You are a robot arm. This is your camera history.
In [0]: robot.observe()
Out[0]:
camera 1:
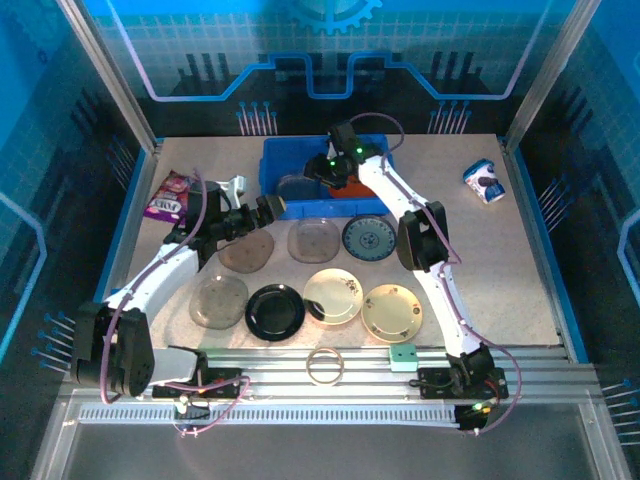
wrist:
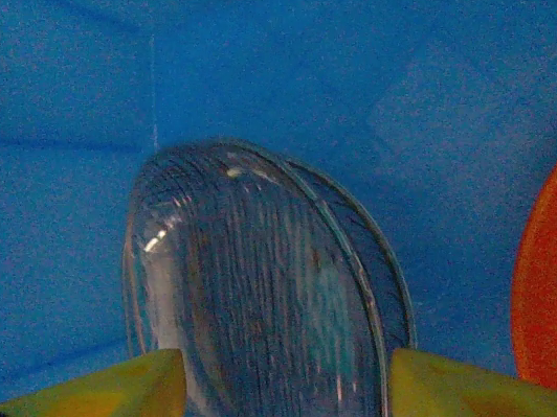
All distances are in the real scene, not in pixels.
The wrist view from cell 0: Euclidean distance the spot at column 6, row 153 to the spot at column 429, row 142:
0.158 meters
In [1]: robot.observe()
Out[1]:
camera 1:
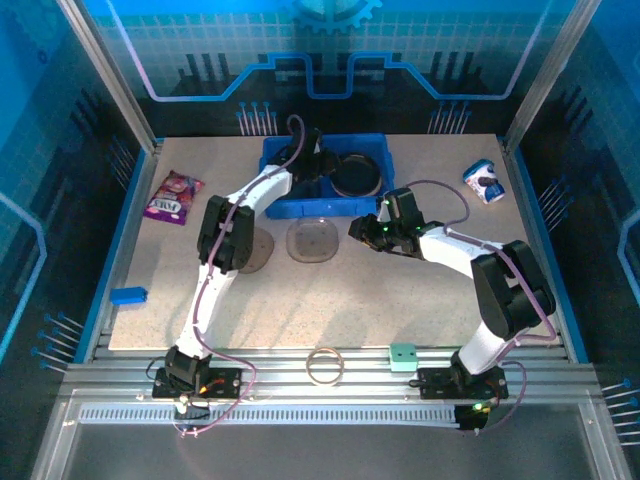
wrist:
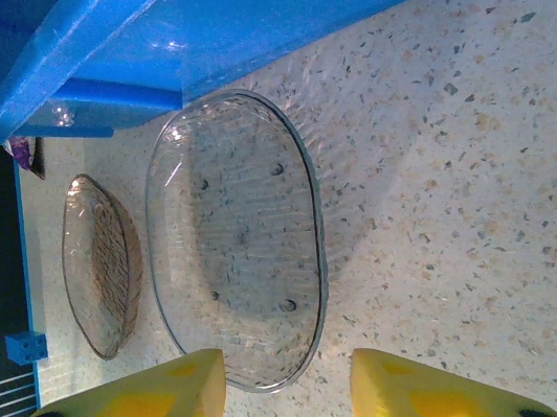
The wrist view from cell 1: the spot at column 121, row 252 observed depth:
0.334 meters
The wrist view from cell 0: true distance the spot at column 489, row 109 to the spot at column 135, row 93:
0.155 meters
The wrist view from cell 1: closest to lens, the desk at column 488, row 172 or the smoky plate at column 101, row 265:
the desk
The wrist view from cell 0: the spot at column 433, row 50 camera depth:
0.128 meters
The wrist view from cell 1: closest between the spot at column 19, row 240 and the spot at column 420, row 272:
the spot at column 420, row 272
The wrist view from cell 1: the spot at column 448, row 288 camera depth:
0.141 meters
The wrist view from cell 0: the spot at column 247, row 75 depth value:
0.173 meters
